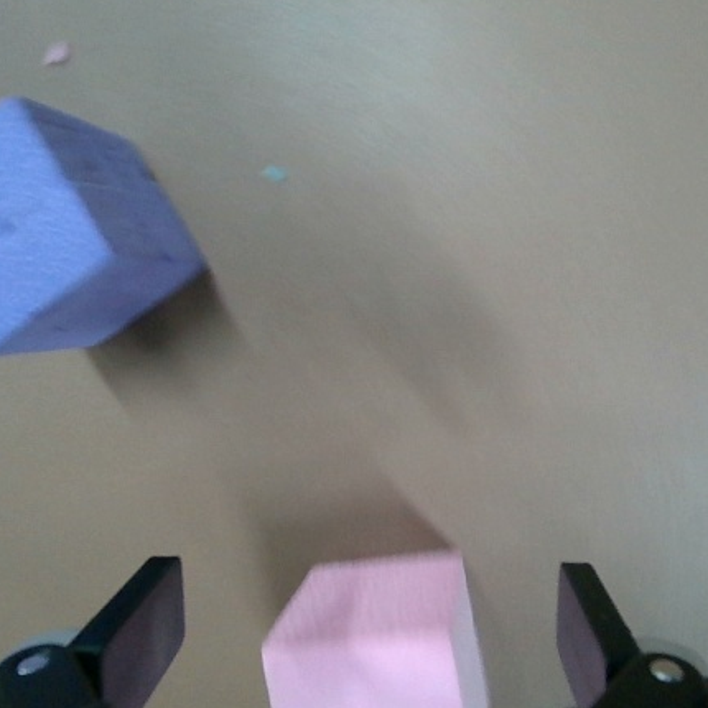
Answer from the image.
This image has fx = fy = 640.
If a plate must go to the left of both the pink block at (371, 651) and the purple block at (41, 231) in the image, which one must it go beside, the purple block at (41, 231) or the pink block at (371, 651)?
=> the purple block
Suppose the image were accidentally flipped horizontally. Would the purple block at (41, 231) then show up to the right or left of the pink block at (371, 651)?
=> right
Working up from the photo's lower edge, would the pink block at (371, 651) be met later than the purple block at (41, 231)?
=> no
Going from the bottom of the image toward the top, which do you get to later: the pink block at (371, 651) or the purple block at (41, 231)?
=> the purple block
